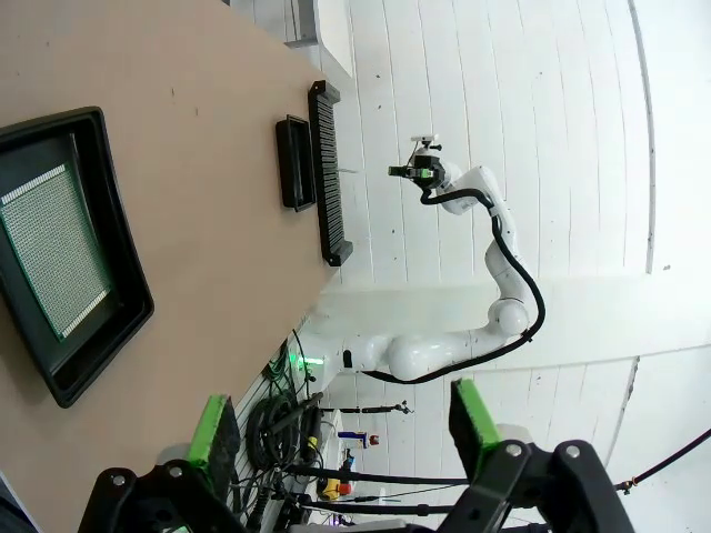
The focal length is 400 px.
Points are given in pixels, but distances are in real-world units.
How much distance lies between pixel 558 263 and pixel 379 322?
1079 mm

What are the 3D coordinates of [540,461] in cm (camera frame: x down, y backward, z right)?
(5.3, -9.5, 5.2)

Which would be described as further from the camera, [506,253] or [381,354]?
[381,354]

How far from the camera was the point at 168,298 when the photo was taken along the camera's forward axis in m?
0.403

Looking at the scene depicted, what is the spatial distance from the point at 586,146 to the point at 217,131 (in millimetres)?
2048

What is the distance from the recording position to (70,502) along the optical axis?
0.738 feet

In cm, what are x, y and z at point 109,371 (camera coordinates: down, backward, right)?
(8.9, -30.4, -21.8)

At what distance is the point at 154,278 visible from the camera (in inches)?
14.97

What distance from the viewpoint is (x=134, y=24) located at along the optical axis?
314mm

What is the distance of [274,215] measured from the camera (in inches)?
28.44

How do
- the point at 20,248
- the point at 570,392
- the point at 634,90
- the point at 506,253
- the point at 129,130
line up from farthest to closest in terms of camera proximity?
the point at 570,392, the point at 634,90, the point at 506,253, the point at 129,130, the point at 20,248

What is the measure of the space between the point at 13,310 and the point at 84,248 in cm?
10.5

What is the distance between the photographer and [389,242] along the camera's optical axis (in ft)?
7.349

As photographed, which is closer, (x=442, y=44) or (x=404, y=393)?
(x=442, y=44)

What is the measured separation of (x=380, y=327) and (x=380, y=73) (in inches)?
56.76

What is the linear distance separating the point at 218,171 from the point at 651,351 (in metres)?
2.538

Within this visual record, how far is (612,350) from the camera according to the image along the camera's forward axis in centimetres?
201.2

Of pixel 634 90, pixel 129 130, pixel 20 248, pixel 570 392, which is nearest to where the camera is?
pixel 20 248

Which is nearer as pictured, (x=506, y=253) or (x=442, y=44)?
(x=506, y=253)

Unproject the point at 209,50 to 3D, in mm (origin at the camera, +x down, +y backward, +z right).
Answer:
(-304, -471, -200)

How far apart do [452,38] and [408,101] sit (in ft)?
1.486

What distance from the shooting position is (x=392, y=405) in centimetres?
245.3

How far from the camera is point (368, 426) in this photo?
2525mm
